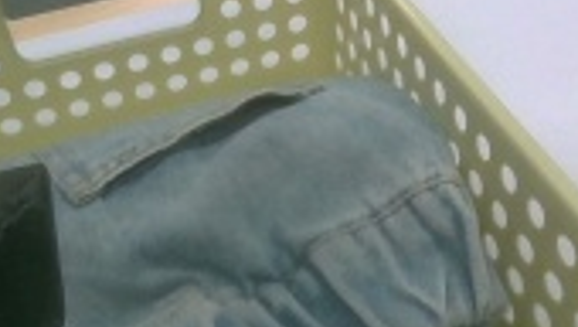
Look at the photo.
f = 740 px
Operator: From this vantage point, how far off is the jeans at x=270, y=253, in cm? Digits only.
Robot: 22.7
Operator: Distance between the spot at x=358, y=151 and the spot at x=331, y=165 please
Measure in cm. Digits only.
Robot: 1.0
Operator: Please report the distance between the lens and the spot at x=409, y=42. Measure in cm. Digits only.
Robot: 26.4
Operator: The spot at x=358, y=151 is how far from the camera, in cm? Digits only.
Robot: 24.0
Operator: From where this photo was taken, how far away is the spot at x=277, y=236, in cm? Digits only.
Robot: 22.9
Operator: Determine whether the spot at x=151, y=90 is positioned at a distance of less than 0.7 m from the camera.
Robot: Yes.
